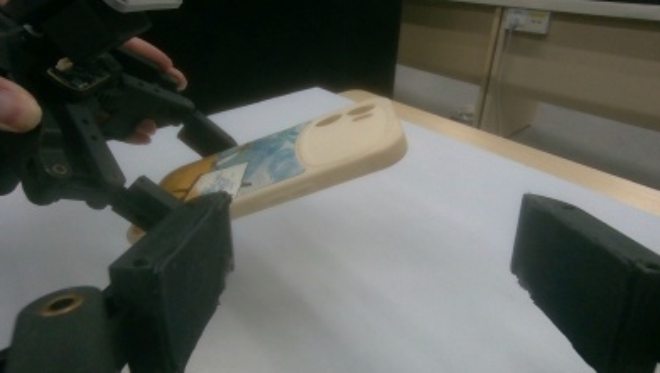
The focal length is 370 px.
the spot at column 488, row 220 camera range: 0.330 m
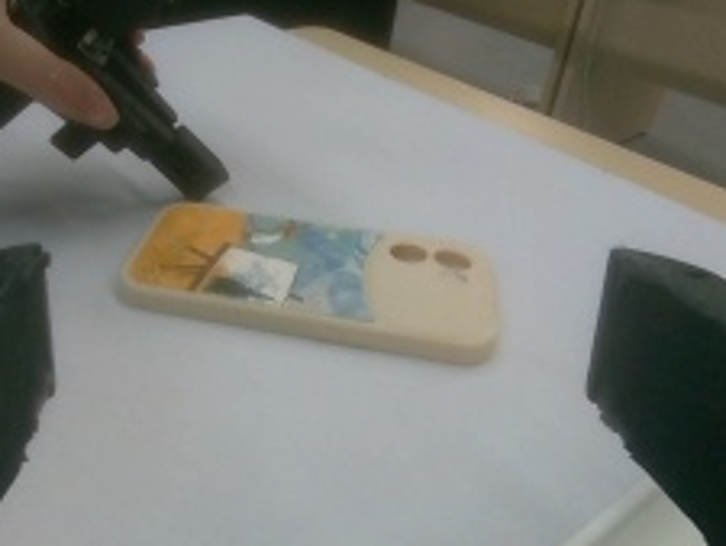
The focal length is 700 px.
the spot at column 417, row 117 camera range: 0.520 m
